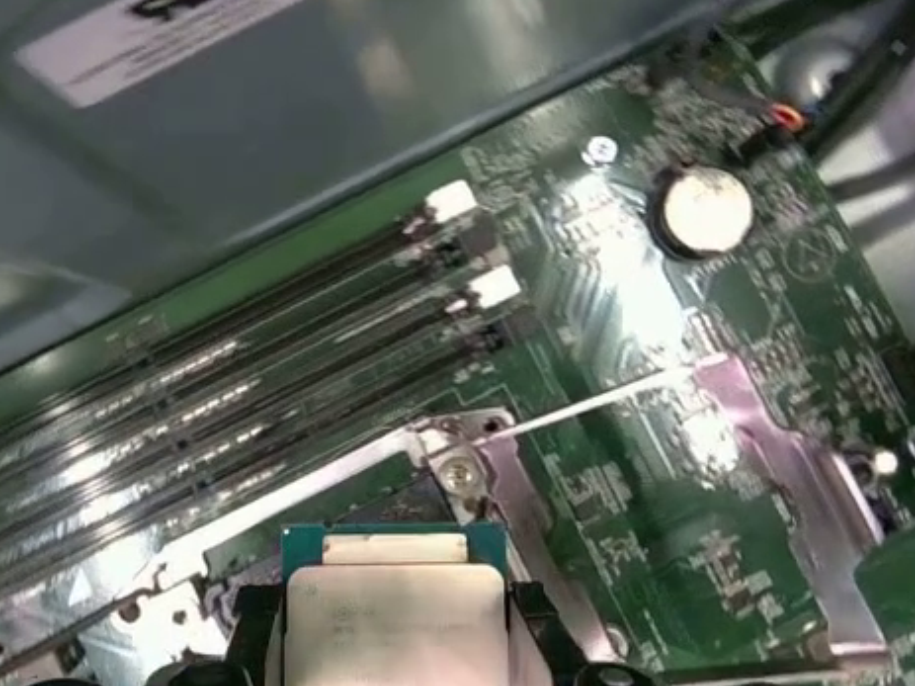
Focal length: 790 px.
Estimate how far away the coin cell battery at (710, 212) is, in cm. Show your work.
Physical span ~ 2.4 cm
Opposite edges: (645, 212), (755, 212)
Apparent span = 755 - 645 = 110 px
Depth = focal length * physical span / apparent span = 790 * 2.4 / 110 = 17.2 cm
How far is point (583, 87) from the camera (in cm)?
18.7
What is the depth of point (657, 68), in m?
0.187
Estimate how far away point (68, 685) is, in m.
0.105
